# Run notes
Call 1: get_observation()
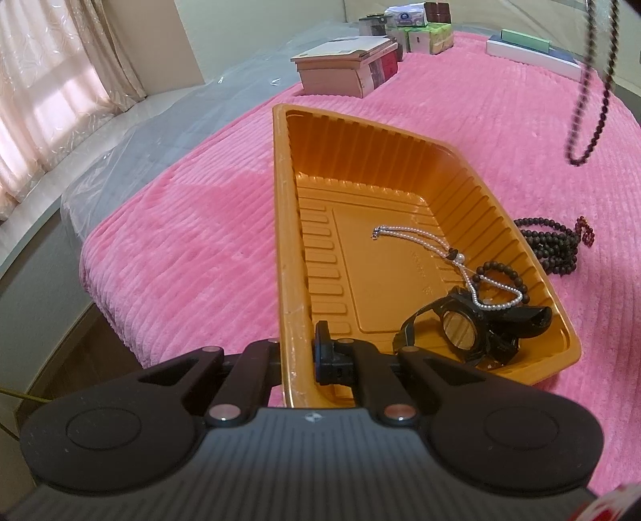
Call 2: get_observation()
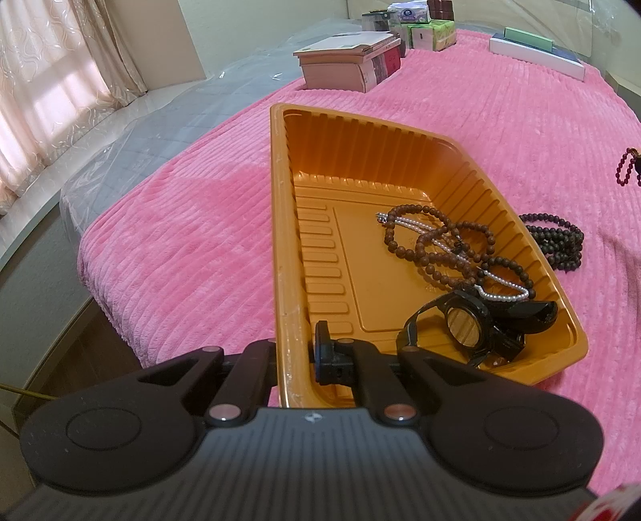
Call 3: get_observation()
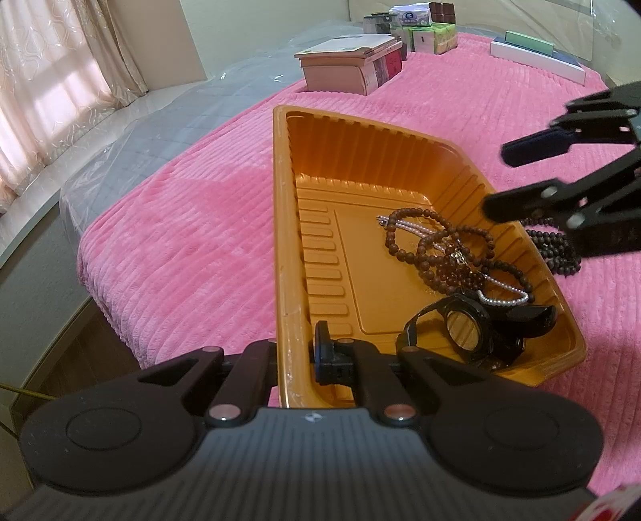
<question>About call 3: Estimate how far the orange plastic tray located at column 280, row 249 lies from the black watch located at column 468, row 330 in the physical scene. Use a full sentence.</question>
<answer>The 3D distance between the black watch located at column 468, row 330 and the orange plastic tray located at column 280, row 249 comes to 0.134 m.</answer>
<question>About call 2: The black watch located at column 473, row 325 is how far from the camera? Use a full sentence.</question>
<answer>The black watch located at column 473, row 325 appears at a camera distance of 0.167 m.</answer>
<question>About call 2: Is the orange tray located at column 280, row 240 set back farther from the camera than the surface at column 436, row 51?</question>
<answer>nope</answer>
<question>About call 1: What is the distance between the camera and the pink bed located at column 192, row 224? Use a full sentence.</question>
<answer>The camera is separated from the pink bed located at column 192, row 224 by 0.354 m.</answer>
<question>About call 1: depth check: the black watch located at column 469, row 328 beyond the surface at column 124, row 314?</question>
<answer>nope</answer>
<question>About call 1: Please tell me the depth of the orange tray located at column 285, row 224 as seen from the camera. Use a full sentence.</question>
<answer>The orange tray located at column 285, row 224 sits 0.144 m from the camera.</answer>
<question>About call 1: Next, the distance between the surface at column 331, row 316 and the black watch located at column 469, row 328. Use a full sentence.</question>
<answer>In the real scene, the surface at column 331, row 316 and the black watch located at column 469, row 328 are separated by 0.097 m, point to point.</answer>
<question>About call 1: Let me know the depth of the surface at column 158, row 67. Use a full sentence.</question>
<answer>Measured from the camera, the surface at column 158, row 67 is 1.110 m away.</answer>
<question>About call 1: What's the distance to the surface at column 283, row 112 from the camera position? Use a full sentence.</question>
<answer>Looking through the camera, the surface at column 283, row 112 is about 0.226 m away.</answer>
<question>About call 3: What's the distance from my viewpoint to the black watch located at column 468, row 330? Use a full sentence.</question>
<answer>Measured from the camera, the black watch located at column 468, row 330 is 0.174 m away.</answer>
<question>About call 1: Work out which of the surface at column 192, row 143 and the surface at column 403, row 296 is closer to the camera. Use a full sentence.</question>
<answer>Between the surface at column 192, row 143 and the surface at column 403, row 296, the one that comes first in depth is the surface at column 403, row 296.</answer>
